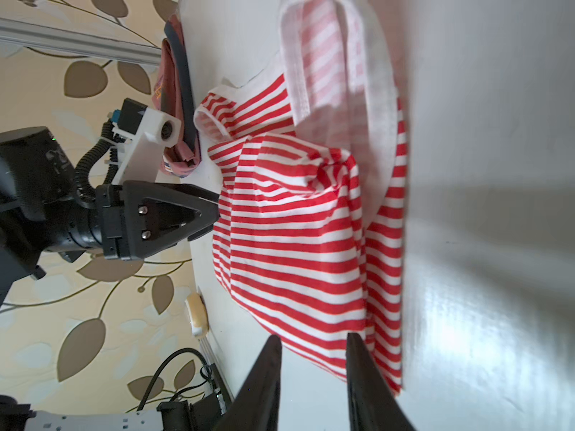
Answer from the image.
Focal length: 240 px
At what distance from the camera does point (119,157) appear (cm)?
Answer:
26.4 cm.
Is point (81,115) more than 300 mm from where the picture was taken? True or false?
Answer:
True.
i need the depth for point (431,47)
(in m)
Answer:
0.086 m.
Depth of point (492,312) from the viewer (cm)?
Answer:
8.5 cm.
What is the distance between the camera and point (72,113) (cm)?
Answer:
63.3 cm.
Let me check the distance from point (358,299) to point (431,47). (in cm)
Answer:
10.4 cm.
